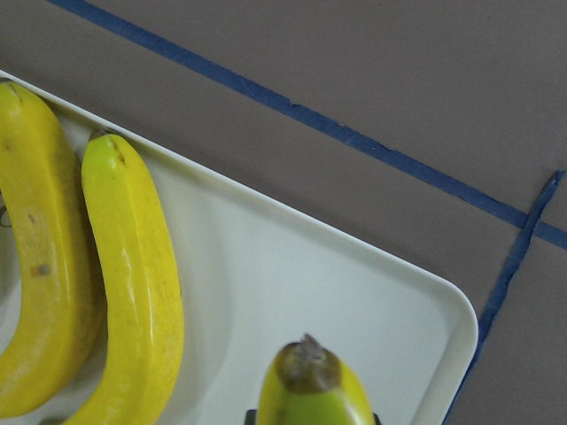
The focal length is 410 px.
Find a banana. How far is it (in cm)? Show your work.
Location: (62, 310)
Endpoints: (52, 112), (52, 396)
Span in the image = 396 - 112 = 284 px
Physical span ≈ 15.8 cm
Depth = focal length * physical span / span in the image = 410 * 15.8 / 284 = 22.8 cm
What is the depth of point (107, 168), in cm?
21.9
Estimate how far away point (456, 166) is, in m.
0.25
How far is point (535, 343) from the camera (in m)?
0.26
